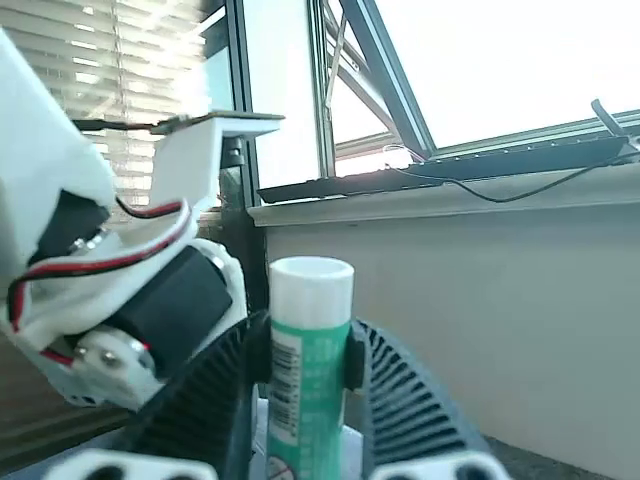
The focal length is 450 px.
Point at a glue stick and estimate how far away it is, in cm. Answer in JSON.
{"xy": [312, 287], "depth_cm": 10.8}
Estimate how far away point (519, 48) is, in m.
0.767
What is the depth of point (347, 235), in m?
0.610
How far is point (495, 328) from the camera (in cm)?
47.1
